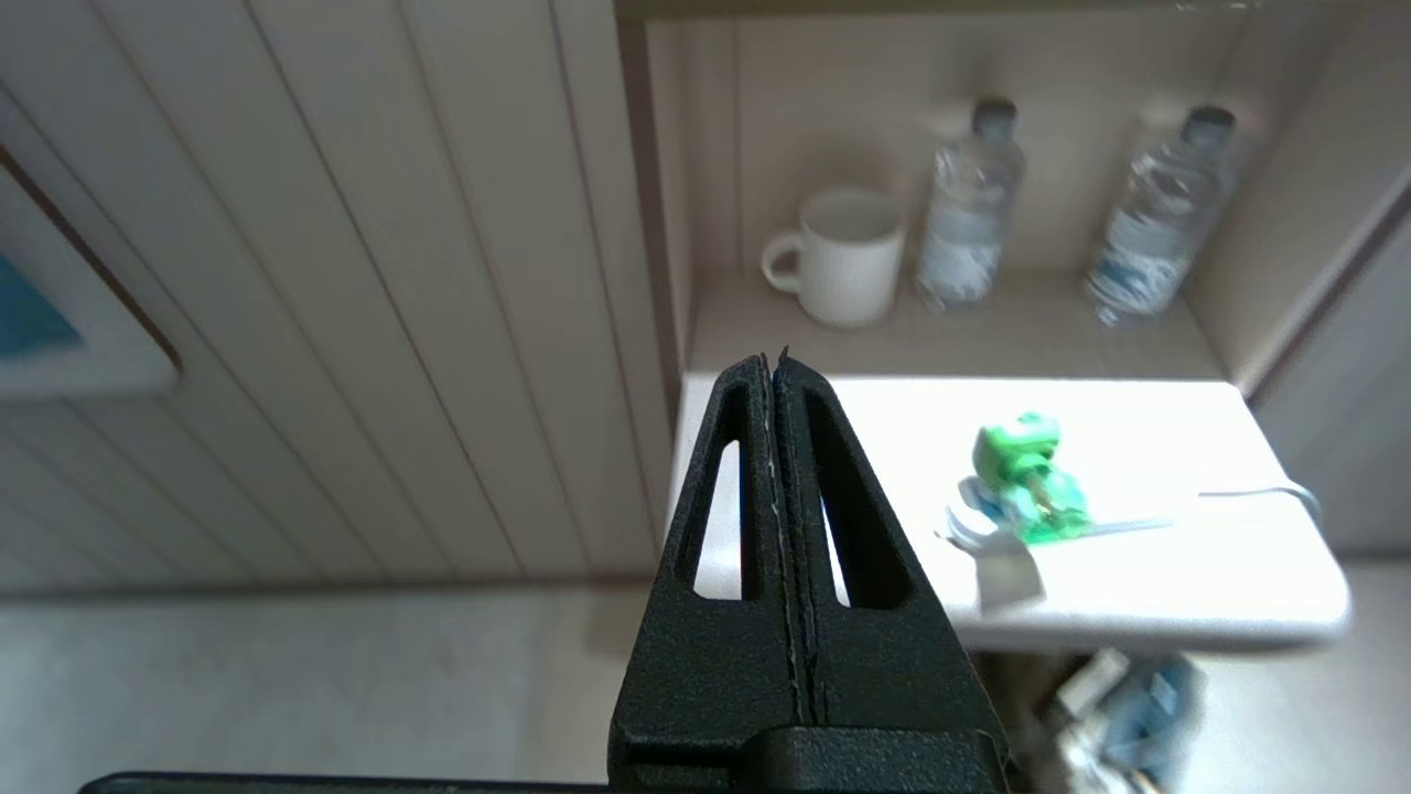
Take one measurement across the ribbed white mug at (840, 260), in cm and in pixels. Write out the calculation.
Real size: about 12.2 cm
Edge pixels: (804, 308), (890, 197)
Size in pixels = sqrt((890 - 804)^2 + (308 - 197)^2) = 140 px
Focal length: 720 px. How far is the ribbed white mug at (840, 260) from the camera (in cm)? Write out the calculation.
Distance from the camera = focal length * real size / size in pixels = 720 * 12.2 / 140 = 62.7 cm
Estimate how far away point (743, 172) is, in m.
0.64
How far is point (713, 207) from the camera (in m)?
0.66
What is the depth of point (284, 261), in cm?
77.2
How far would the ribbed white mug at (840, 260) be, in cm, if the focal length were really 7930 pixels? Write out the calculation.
Distance from the camera = focal length * real size / size in pixels = 7930 * 12.2 / 140 = 691.0 cm
